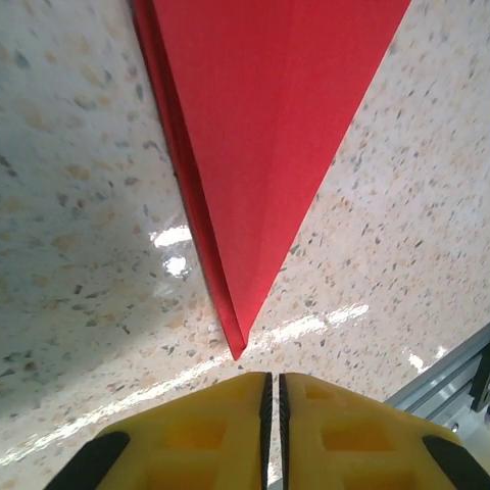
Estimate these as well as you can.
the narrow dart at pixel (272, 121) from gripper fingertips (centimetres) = 6.7
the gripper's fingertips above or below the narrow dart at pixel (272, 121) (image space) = below
